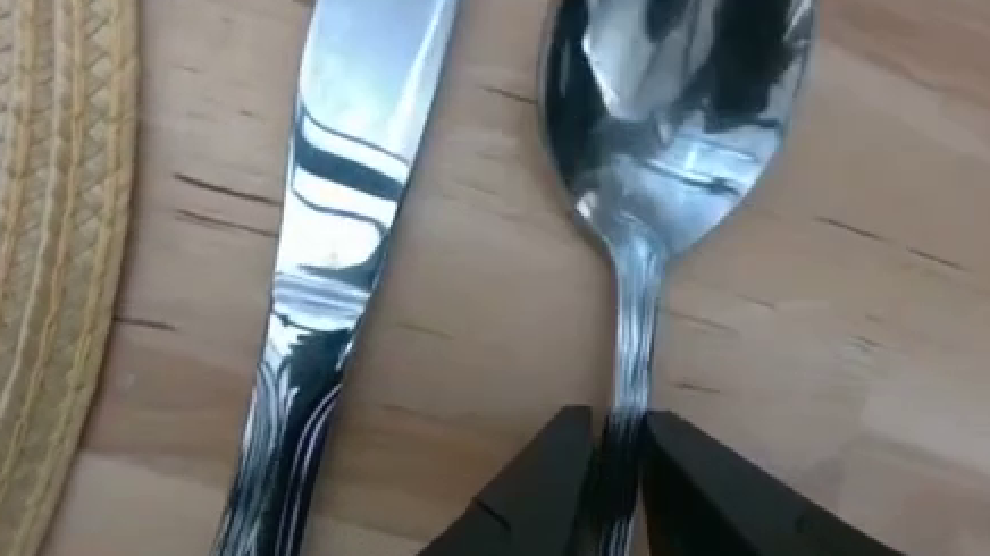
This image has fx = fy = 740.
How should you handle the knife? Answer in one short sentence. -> Grip it firmly by the handle and keep the blade pointed away from people.
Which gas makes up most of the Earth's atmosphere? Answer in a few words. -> Nitrogen gas
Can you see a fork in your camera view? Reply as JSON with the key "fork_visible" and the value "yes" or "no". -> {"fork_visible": "no"}
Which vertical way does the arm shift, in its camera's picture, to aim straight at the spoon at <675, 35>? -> up
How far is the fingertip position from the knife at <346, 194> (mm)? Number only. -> 52
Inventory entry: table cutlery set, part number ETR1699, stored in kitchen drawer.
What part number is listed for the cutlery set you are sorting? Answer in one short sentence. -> The part number listed for the cutlery set is ETR1699.
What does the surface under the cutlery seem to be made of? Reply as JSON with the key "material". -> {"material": "wood"}
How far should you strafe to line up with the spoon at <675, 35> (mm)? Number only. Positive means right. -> 8
